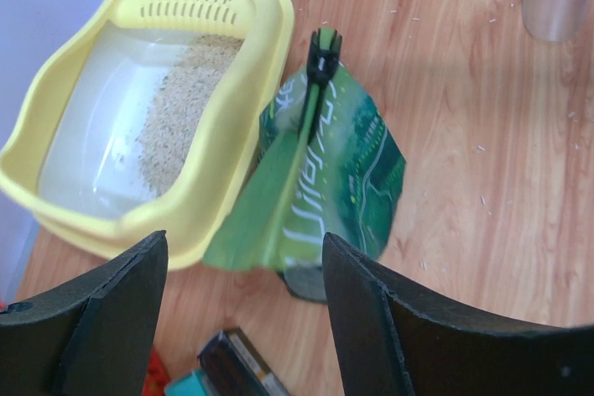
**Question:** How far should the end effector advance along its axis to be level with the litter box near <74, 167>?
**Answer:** around 26.7 cm

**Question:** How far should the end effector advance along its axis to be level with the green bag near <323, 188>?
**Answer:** around 9.4 cm

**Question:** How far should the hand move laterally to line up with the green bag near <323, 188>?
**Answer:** right by 5.7 cm

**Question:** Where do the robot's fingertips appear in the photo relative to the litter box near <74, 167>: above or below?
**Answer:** below

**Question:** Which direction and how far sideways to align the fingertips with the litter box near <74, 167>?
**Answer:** left by 24.0 cm

